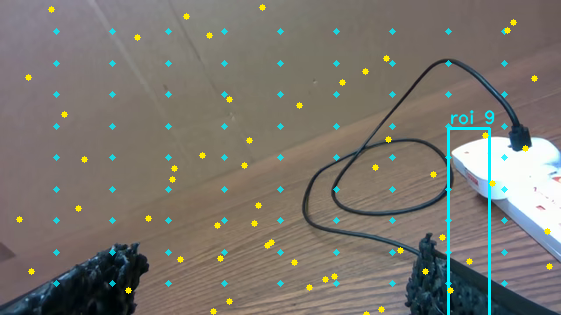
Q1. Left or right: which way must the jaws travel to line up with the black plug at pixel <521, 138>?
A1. Right for the black plug at pixel <521, 138>.

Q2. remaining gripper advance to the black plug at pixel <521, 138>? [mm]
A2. Approx. 167mm.

